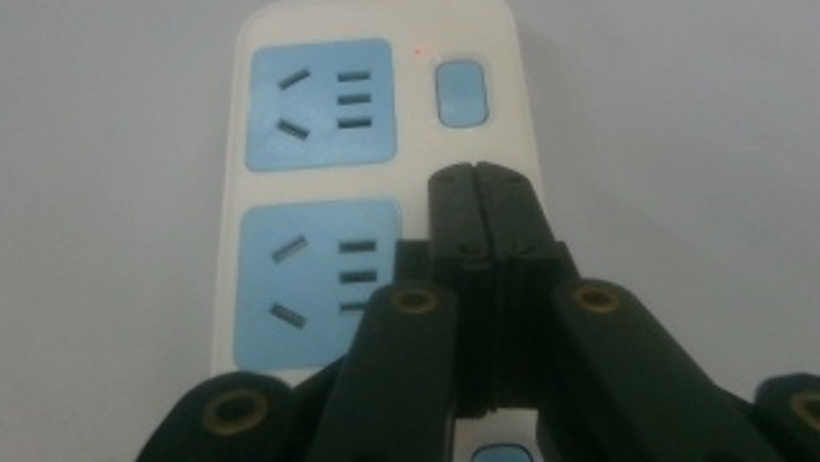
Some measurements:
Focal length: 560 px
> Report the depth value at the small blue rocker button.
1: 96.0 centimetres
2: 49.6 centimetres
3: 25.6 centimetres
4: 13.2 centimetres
4: 13.2 centimetres
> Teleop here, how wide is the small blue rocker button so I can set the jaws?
1.2 centimetres.
